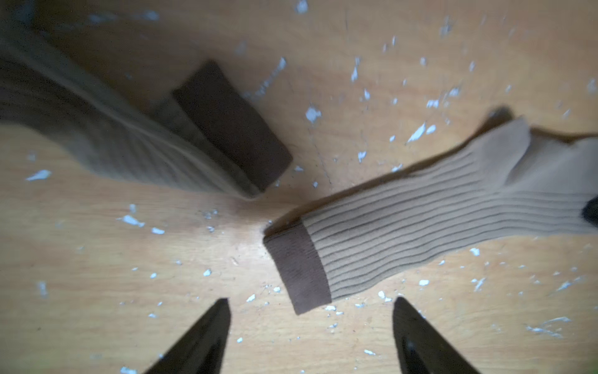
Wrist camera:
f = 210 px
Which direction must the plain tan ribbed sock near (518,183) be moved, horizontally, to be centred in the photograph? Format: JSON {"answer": "left"}
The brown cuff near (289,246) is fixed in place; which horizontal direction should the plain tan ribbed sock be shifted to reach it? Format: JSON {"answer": "left"}
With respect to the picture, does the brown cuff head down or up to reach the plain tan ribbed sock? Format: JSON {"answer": "up"}
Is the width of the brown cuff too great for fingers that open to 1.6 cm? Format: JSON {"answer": true}
